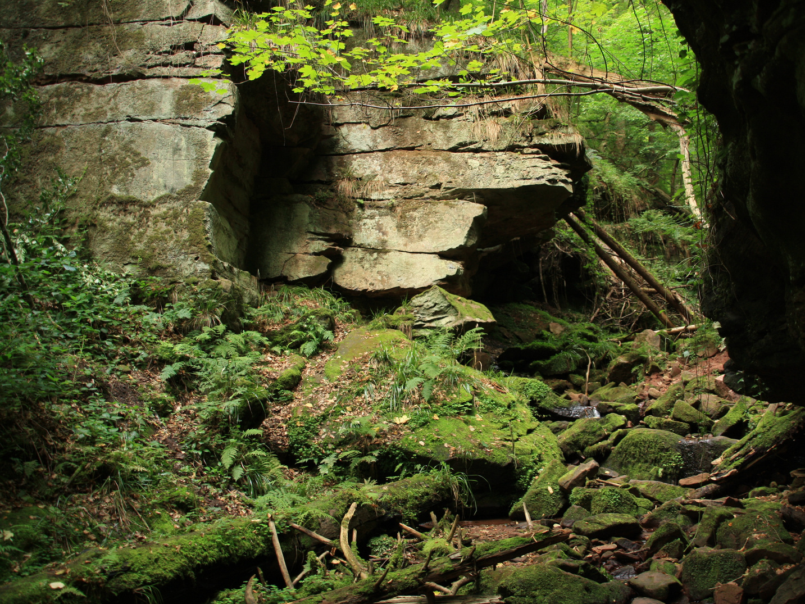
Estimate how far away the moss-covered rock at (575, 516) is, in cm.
568.4
